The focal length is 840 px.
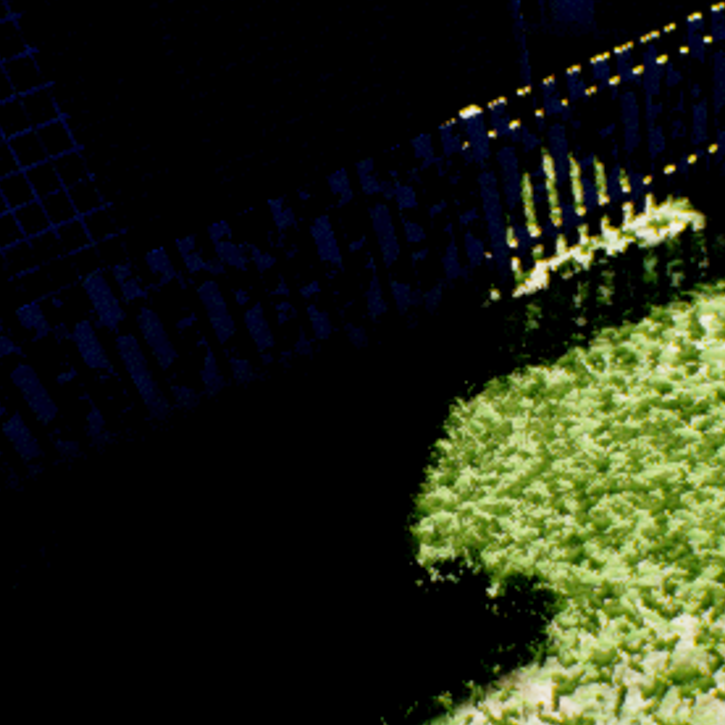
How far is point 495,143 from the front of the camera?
19.2 ft

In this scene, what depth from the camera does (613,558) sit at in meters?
3.75

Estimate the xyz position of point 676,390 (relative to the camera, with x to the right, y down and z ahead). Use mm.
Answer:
(1860, 188, 4884)

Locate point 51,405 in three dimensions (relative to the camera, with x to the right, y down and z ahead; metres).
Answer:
(-1.90, 0.30, 5.24)

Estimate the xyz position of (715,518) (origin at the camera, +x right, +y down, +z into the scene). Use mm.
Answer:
(1678, 754, 3846)

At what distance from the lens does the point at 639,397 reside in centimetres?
477

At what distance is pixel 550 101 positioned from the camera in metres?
5.89

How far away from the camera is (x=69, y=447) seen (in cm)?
538

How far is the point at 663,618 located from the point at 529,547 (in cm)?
73

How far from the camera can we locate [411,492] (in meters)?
4.53

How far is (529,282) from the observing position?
6.42 m

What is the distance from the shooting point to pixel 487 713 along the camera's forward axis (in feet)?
10.8

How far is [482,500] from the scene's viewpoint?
4290 mm

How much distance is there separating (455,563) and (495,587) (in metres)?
0.22
